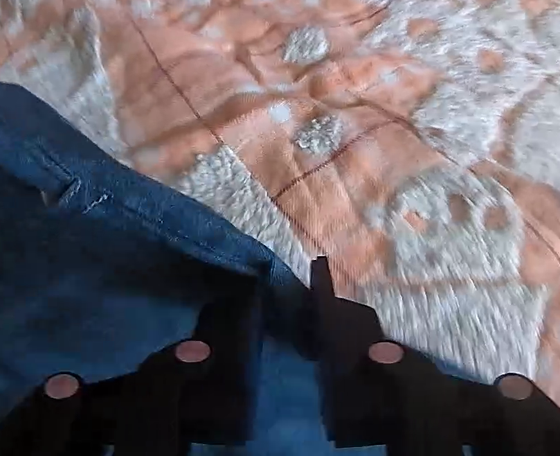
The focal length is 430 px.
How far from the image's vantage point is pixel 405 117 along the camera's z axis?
0.191 meters

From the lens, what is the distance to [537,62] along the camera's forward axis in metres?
0.228

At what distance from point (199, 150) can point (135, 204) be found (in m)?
0.073

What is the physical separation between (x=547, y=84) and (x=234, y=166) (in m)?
0.206

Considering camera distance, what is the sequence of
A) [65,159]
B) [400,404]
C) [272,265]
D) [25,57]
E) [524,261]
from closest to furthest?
[400,404] < [65,159] < [272,265] < [524,261] < [25,57]

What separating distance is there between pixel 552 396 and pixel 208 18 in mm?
248

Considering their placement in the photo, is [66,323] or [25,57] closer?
[66,323]

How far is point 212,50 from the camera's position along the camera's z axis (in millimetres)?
195

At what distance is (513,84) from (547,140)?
4.3 centimetres

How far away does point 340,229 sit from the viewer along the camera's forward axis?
0.162 metres

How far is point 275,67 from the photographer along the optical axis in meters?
0.196

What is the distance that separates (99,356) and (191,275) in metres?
0.042

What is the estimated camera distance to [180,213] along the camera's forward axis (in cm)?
11.1

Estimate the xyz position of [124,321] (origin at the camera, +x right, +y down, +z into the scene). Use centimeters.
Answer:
(-5.1, 3.2, 13.2)

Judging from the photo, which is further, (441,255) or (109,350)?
(441,255)

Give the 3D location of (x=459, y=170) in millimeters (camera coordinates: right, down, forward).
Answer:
(79, -24, 174)

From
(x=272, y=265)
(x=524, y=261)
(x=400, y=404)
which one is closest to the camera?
(x=400, y=404)

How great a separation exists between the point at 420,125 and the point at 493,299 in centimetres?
8.7

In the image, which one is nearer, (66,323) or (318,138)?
(66,323)

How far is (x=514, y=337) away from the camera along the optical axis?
14.6 cm

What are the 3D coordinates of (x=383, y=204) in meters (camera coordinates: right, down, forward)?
(0.041, -0.009, 0.168)

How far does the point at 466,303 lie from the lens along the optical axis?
0.151 meters

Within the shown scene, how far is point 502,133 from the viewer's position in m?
0.194
